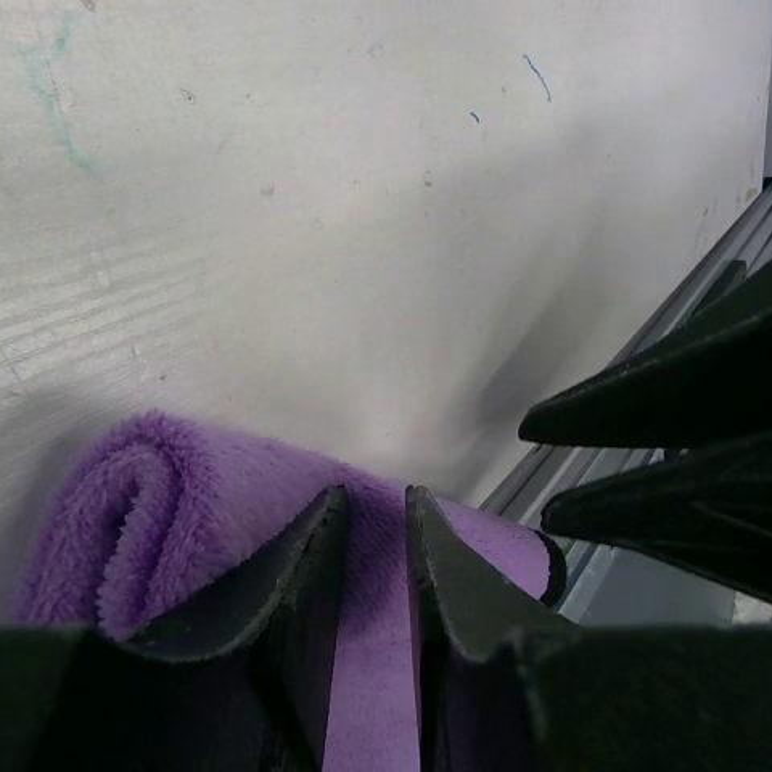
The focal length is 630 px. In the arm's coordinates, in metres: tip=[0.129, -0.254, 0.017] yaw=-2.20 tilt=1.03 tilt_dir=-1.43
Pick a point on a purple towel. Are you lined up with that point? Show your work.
Purple towel: at (171, 499)
Where the gripper would land if it went straight down: (365, 491)
Gap right in the image ~ -0.051 m
Gap up in the image ~ 0.014 m
Image right, in the arm's axes = (cos(yaw), sin(yaw)) = (cos(-2.20), sin(-2.20)) = (-0.589, -0.808)
Image up, in the arm's axes = (-sin(yaw), cos(yaw)) = (0.808, -0.589)
Move = gap right * image right + gap up * image up = -0.051 * (-0.589, -0.808) + 0.014 * (0.808, -0.589) = (0.041, 0.033) m
Target = tip + move = (0.129, -0.254) + (0.041, 0.033) = (0.170, -0.221) m
Distance to move = sqrt(0.041**2 + 0.033**2) = 0.053 m
Lined up (within 0.02 m)? 0.053 >= 0.02, so no
